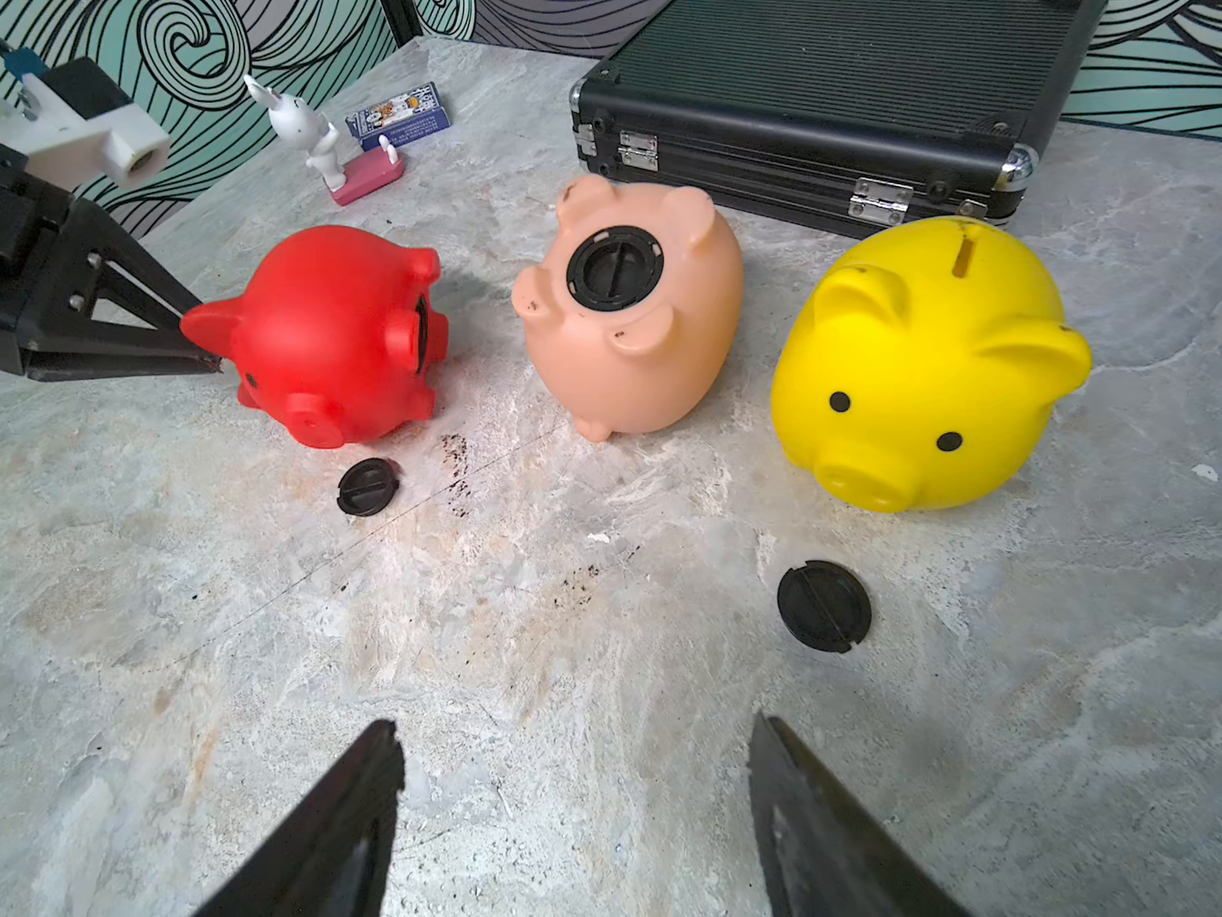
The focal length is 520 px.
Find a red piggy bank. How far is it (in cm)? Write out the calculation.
Location: (331, 332)
Endpoints: (252, 407), (440, 266)
Span in the image = √((440 − 252)² + (407 − 266)²) = 235 px
Actual span ≈ 12.5 cm
Depth = focal length × actual span / span in the image = 520 × 12.5 / 235 = 27.7 cm
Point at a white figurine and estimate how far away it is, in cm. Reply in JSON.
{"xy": [301, 125], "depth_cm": 43.8}
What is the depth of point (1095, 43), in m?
0.356
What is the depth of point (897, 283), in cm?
18.2
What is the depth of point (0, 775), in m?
0.263
